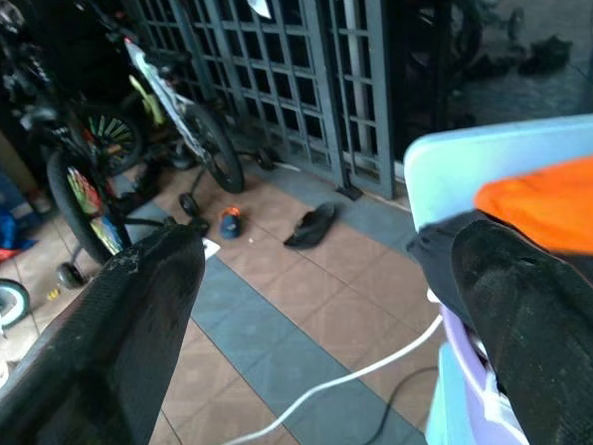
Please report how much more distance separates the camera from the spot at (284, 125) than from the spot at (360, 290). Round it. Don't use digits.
Seventeen inches
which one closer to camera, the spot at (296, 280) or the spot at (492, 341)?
The spot at (492, 341)
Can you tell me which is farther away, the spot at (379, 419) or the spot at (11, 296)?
The spot at (11, 296)
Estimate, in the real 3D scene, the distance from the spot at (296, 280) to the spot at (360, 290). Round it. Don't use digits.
Eight inches
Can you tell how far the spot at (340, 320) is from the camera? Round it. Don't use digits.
Forty-one inches
